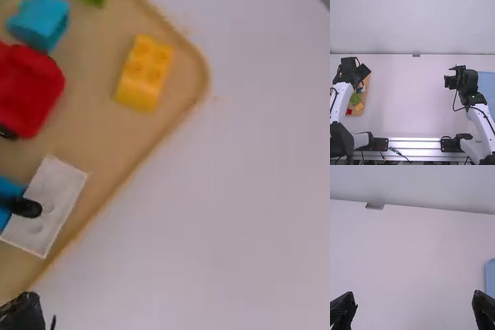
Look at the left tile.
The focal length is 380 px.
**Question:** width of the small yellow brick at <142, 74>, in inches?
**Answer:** about 1.3in

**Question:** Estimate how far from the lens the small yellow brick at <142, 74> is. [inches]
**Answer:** about 11.4in

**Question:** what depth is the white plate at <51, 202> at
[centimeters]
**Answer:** about 26.1cm

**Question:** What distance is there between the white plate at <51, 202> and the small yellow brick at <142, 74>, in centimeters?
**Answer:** about 11.6cm

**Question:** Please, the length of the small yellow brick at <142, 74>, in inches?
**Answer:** about 2.3in

